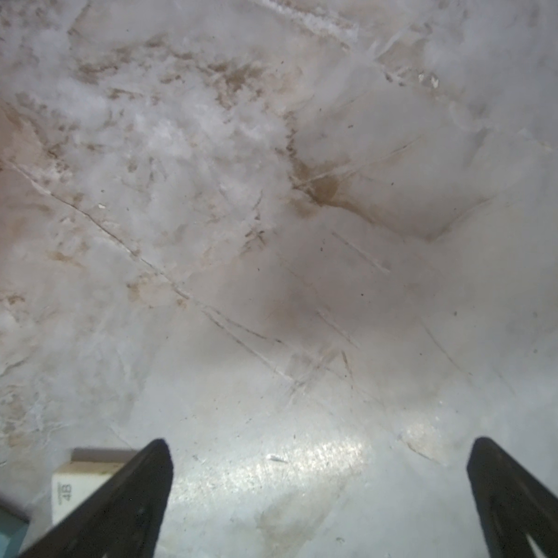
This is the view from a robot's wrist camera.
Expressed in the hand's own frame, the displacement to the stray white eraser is 11.0 cm to the left, 5.0 cm down and 2.5 cm forward.
